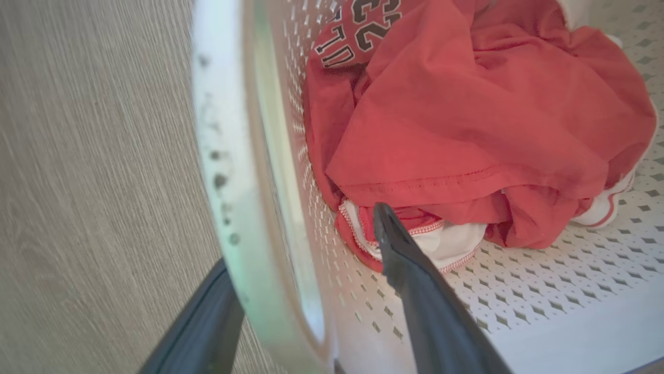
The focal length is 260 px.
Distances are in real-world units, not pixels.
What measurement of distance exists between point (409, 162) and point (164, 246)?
211mm

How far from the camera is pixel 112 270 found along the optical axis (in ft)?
0.700

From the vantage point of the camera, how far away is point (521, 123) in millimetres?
129

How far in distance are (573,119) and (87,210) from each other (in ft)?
1.216

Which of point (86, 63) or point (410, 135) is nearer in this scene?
point (410, 135)

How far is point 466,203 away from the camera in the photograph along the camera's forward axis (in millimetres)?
157

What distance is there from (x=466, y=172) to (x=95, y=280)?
309 millimetres

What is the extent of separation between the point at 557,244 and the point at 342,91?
0.628 ft

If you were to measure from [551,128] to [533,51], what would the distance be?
0.064 metres

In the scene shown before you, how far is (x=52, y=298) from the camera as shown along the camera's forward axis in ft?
0.696

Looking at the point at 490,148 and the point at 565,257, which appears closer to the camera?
the point at 490,148

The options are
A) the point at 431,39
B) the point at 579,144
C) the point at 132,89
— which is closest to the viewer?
the point at 431,39

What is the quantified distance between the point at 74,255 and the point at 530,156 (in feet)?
1.144

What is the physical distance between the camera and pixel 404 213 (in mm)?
169

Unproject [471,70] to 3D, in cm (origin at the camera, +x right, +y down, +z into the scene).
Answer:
(7.0, -5.4, 12.4)

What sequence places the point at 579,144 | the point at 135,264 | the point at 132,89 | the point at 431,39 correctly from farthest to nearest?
the point at 135,264, the point at 132,89, the point at 579,144, the point at 431,39

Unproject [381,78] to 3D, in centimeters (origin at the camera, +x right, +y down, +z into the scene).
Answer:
(2.6, -5.2, 13.2)

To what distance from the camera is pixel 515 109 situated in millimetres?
126

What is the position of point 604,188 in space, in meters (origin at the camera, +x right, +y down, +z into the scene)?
(0.206, 0.008, 0.180)

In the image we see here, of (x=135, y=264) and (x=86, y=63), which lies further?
(x=135, y=264)

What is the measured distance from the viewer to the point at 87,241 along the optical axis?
0.206m

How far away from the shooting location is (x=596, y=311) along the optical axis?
12.6 centimetres

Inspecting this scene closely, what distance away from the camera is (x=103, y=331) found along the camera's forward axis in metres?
0.223
